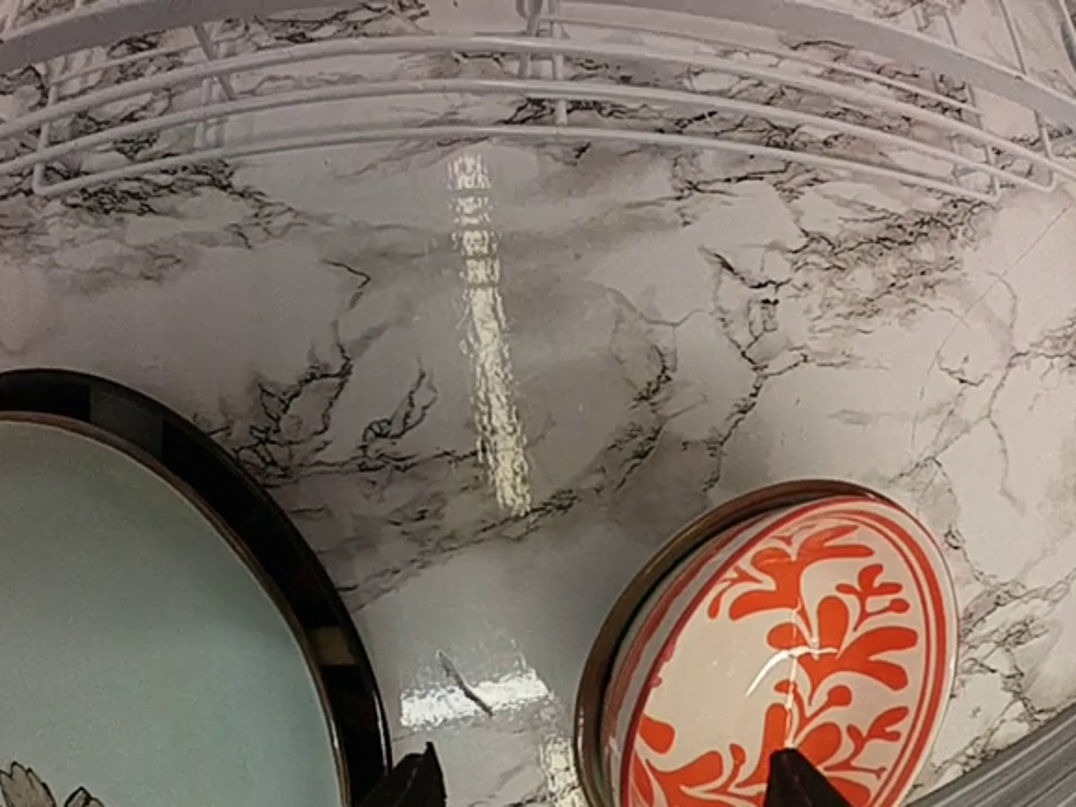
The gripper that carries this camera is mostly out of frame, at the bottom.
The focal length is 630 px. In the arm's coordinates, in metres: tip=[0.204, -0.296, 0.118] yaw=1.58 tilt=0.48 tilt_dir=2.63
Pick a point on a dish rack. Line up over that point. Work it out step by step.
Dish rack: at (112, 92)
Going straight down, the gripper lands at: (520, 620)
Gap right in the picture ≈ -0.153 m
Gap up in the picture ≈ 0.187 m
Picture right, in the arm's axes = (cos(yaw), sin(yaw)) = (cos(1.58), sin(1.58)) = (-0.009, 1.000)
Picture up, in the arm's axes = (-sin(yaw), cos(yaw)) = (-1.000, -0.009)
Move = gap right · picture right + gap up · picture up = -0.153 · (-0.009, 1.000) + 0.187 · (-1.000, -0.009) = (-0.186, -0.155) m
Goal = tip + move = (0.204, -0.296) + (-0.186, -0.155) = (0.018, -0.451) m
Distance to move = √((-0.186)² + (-0.155)²) = 0.242 m
Already lined up (within 0.02 m)? 0.242 ≥ 0.02, so no
